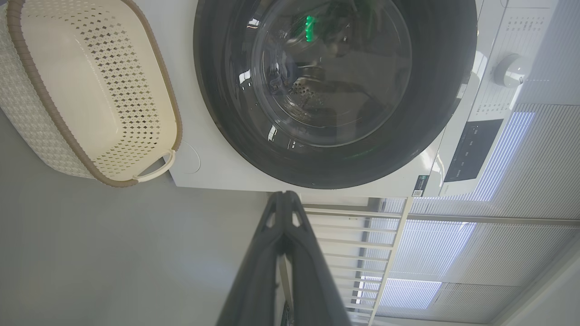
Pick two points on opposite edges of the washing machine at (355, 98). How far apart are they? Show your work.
Real size ~ 63.8 cm
Edge pixels: (176, 98), (516, 98)
Apparent size = 516 - 176 = 340 px
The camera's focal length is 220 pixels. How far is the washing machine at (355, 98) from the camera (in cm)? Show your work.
Depth = focal length * real size / apparent size = 220 * 63.8 / 340 = 41.3 cm
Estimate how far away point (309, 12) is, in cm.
37.3
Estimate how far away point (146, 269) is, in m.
0.53
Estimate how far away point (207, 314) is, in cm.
81.7
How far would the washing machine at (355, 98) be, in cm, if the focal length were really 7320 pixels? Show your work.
Depth = focal length * real size / apparent size = 7320 * 63.8 / 340 = 1373.6 cm
